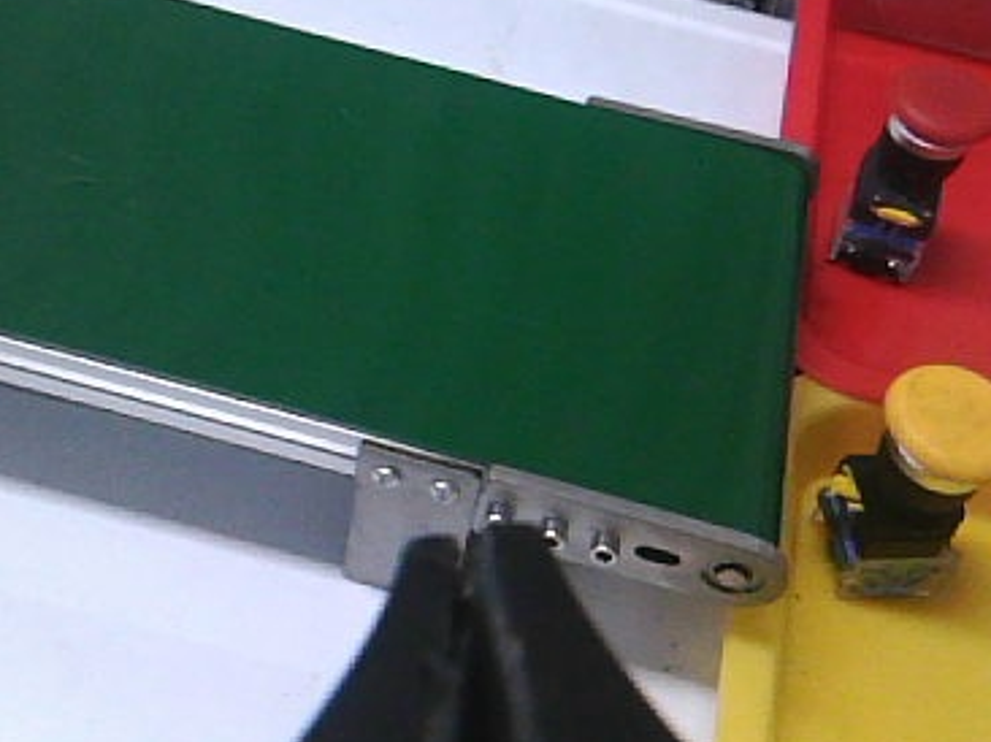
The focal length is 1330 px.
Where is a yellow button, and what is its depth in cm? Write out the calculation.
Pixel: (957, 431)
Edge pixels: (928, 367), (981, 483)
Span in the image = √((981 - 928)² + (483 - 367)²) = 128 px
Physical span ≈ 3.5 cm
Distance from the camera = focal length × physical span / span in the image = 1330 × 3.5 / 128 = 36.4 cm
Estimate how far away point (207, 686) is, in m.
0.367
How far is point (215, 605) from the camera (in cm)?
38.3
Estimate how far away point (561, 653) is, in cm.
8.9
